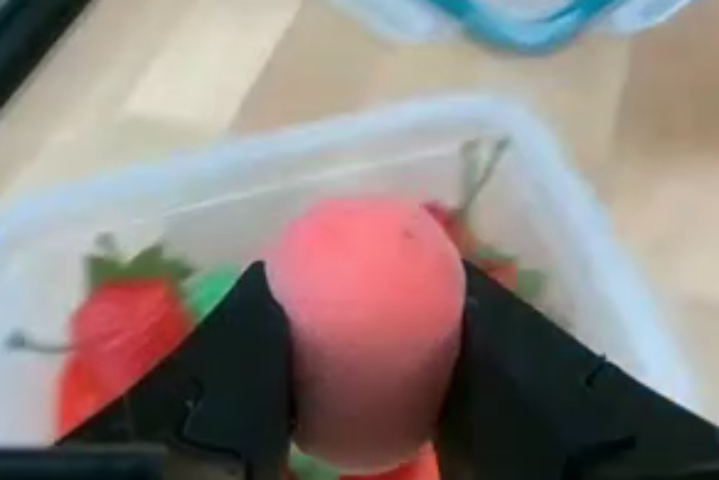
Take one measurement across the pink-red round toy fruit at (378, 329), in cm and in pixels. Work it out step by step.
Physical size ≈ 2.9 cm
Edges: (350, 200), (406, 453)
Apparent size = √((406 − 350)² + (453 − 200)²) = 259 px
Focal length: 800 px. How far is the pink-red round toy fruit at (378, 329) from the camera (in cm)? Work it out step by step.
Depth = focal length × physical size / apparent size = 800 × 2.9 / 259 = 9.0 cm
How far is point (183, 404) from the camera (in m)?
0.066
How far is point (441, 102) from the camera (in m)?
0.245
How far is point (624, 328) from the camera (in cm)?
19.2
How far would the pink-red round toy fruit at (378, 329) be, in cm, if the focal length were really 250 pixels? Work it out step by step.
Depth = focal length × physical size / apparent size = 250 × 2.9 / 259 = 2.8 cm
